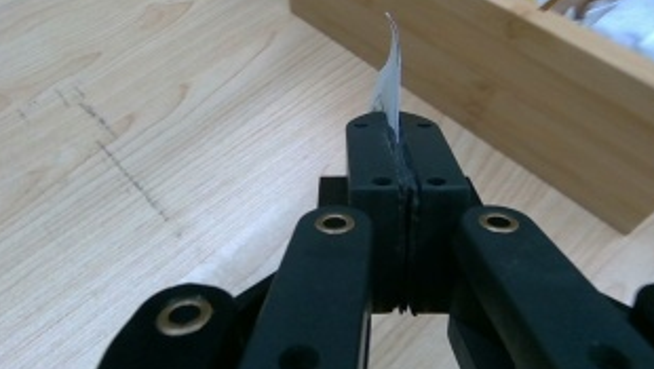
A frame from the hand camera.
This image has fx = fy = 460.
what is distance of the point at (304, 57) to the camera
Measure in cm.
26.8 centimeters.
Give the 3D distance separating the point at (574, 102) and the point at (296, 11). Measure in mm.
179 millimeters.
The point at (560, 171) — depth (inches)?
8.1 inches.
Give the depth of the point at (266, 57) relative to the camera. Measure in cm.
26.8 centimeters.
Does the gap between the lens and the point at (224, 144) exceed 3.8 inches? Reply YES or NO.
YES.
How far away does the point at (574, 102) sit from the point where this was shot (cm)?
17.7 centimeters.
